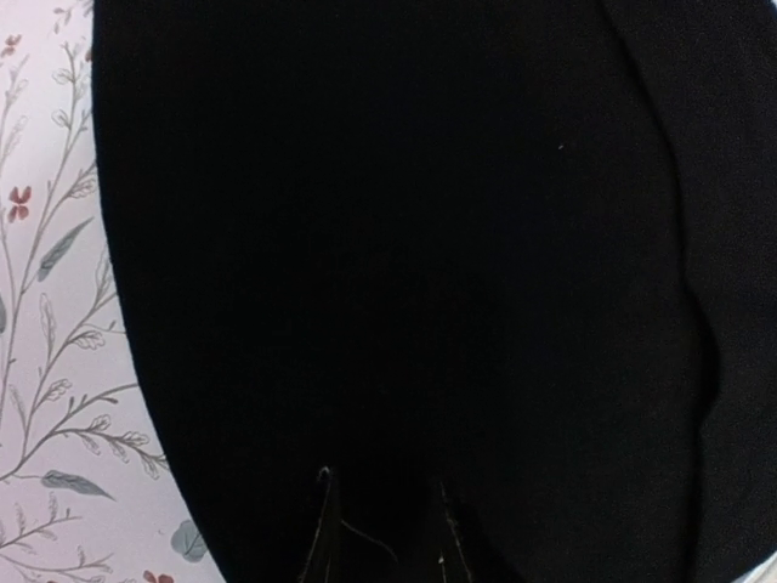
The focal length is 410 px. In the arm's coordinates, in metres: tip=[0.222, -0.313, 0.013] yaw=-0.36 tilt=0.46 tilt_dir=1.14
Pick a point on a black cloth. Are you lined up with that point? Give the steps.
Black cloth: at (452, 243)
Going straight down, the gripper lands at: (384, 473)
Error right in the picture ≈ 0.018 m
Error up in the picture ≈ 0.063 m
Picture right, in the arm's axes = (cos(yaw), sin(yaw)) = (cos(-0.36), sin(-0.36)) = (0.936, -0.352)
Picture up, in the arm's axes = (-sin(yaw), cos(yaw)) = (0.352, 0.936)
Move = error right * picture right + error up * picture up = 0.018 * (0.936, -0.352) + 0.063 * (0.352, 0.936) = (0.039, 0.053) m
New position = tip + move = (0.222, -0.313) + (0.039, 0.053) = (0.261, -0.260) m
Distance to move = sqrt(0.039^2 + 0.053^2) = 0.066 m
Lined up (within 0.02 m)? 0.066 >= 0.02, so no
